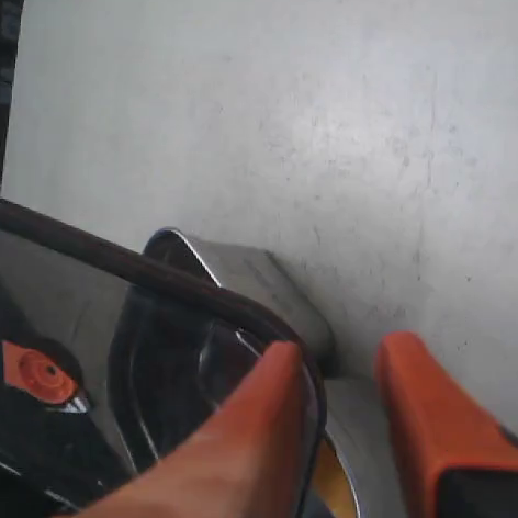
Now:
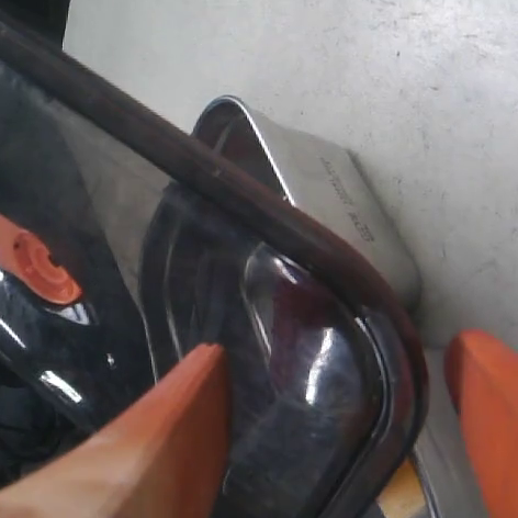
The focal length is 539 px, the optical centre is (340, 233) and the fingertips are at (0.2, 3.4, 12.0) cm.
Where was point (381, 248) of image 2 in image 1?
[298, 315]
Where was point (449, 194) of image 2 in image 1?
[339, 267]
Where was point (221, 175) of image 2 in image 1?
[171, 277]
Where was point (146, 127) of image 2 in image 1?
[116, 255]
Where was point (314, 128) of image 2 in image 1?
[236, 239]
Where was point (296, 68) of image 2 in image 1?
[216, 198]
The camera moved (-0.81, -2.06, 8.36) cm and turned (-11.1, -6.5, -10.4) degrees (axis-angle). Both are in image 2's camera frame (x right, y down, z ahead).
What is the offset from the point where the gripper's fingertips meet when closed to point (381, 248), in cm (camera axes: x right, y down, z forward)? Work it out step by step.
In image 1: (298, 315)
Lens distortion: small
Without the rotation = (298, 315) rotated by (11.1, 6.5, 10.4) degrees = (355, 207)
Parallax in y = 207 - 248 = -41 px
Pixels from centre = 207 - 233 = -26 px
Depth = (focal length * move down - pixels from centre * move ahead) / parallax = (539 * (-2.06) - (-26) * 8.36) / (-41) = (-1110.34 - (-217.36)) / (-41) = -892.98 / (-41) = 21.8 cm
Right of the camera = (x - centre x) * depth / focal length = (381 - 340) * 21.8 / 539 = 1.7 cm
Down from the camera = (y - centre y) * depth / focal length = (248 - 233) * 21.8 / 539 = 0.6 cm
Offset = (right, down, depth) - fingertips = (1.7, 0.6, 21.8) - (0.2, 3.4, 12.0) = (1.5, -2.8, 9.8) cm
Between the fingers? no
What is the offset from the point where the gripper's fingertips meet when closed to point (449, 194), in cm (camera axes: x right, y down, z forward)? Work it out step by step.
In image 1: (339, 267)
Lens distortion: small
Without the rotation = (339, 267) rotated by (11.1, 6.5, 10.4) degrees = (404, 167)
Parallax in x = 404 - 449 = -45 px
Pixels from centre = 404 - 340 = 64 px
Depth = (focal length * move right - pixels from centre * move ahead) / parallax = (539 * (-0.81) - 64 * 8.36) / (-45) = (-436.59 - 535.04) / (-45) = -971.63 / (-45) = 21.6 cm
Right of the camera = (x - centre x) * depth / focal length = (449 - 340) * 21.6 / 539 = 4.4 cm
Down from the camera = (y - centre y) * depth / focal length = (194 - 233) * 21.6 / 539 = -1.6 cm
Offset = (right, down, depth) - fingertips = (4.4, -1.6, 21.6) - (0.2, 3.4, 12.0) = (4.2, -5.0, 9.6) cm
Between the fingers? no
